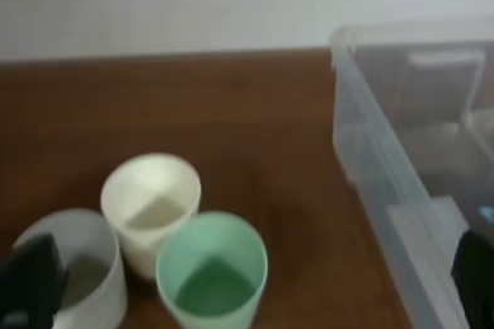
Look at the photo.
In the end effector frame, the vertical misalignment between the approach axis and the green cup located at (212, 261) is nineteen centimetres down.
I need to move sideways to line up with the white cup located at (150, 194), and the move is ten centimetres left.
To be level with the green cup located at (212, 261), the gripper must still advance eighteen centimetres.
